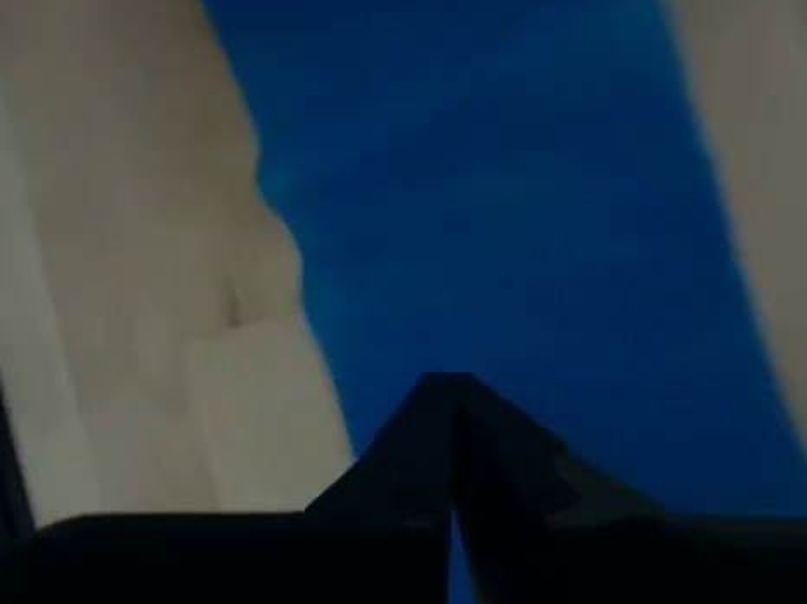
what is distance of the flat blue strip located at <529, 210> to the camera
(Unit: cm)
13.4 centimetres
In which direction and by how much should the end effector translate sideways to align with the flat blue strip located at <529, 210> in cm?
right by 2.1 centimetres
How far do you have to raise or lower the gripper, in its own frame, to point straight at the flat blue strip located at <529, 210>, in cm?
up by 2.8 centimetres
